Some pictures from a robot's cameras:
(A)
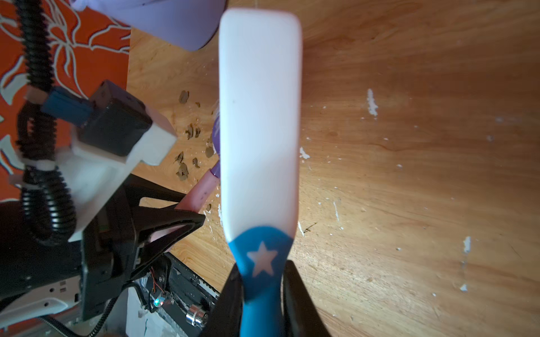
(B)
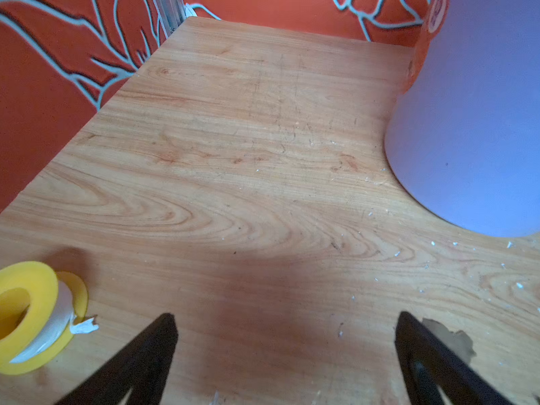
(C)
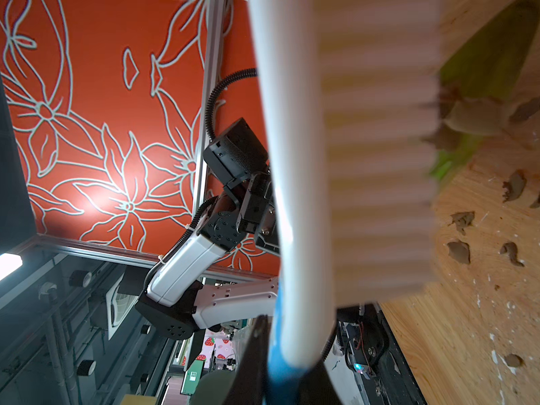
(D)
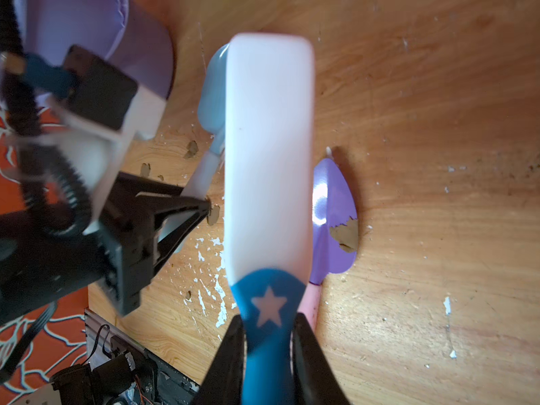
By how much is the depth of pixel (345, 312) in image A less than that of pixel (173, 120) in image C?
0.421 m

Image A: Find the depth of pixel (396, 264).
0.182 m

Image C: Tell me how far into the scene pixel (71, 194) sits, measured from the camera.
0.717 m

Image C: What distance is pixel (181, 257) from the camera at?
0.368 m

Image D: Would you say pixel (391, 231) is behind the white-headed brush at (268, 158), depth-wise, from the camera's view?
Yes

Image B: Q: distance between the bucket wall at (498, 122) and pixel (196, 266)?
0.213 m

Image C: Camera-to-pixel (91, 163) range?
0.678 m

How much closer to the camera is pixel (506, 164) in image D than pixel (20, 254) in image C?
0.540 m

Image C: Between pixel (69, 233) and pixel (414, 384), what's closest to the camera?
Pixel (414, 384)

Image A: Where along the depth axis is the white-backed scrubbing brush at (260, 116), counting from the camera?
0.063 m

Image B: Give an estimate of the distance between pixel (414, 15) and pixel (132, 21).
0.398 m

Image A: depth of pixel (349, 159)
0.210 m

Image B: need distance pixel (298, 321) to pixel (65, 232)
0.200 m

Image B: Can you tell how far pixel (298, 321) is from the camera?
0.156 m

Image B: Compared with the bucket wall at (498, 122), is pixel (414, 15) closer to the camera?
No

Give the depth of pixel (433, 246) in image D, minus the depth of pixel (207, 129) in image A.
-0.186 m

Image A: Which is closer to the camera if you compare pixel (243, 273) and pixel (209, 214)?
Pixel (243, 273)

